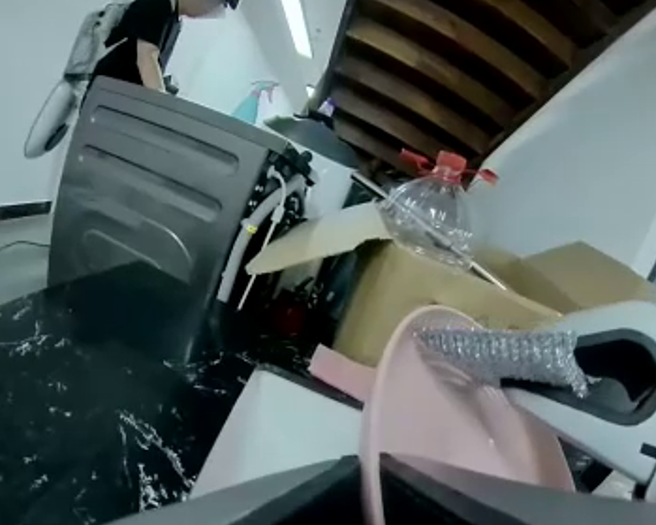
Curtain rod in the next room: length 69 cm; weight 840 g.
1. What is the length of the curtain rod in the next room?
The curtain rod is 69 cm long.
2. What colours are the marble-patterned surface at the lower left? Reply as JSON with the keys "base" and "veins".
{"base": "black", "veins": "white"}
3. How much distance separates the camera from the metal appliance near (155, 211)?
Around 0.583 m.
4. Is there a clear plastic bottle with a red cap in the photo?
Yes, there is a clear bottle with a red cap.
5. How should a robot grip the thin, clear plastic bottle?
Gently, without crushing it.
